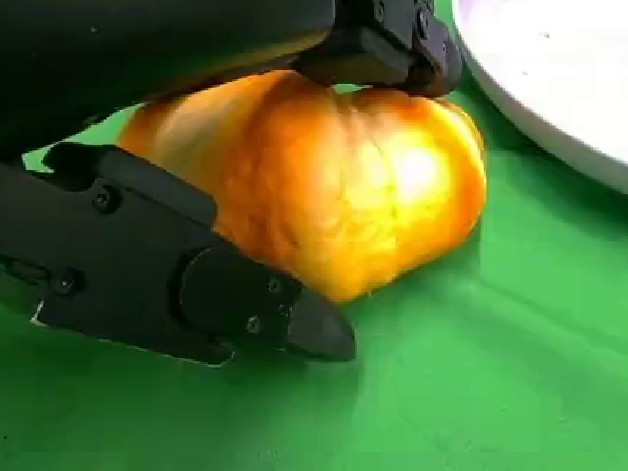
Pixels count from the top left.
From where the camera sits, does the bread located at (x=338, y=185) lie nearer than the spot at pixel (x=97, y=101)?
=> no
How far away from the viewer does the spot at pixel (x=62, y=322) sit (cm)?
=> 8.3 cm
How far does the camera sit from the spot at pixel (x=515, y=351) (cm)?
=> 15.1 cm
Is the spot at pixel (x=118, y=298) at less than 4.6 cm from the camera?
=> no
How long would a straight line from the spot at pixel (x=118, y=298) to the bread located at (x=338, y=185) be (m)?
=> 0.057 m
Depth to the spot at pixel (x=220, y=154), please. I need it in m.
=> 0.128 m
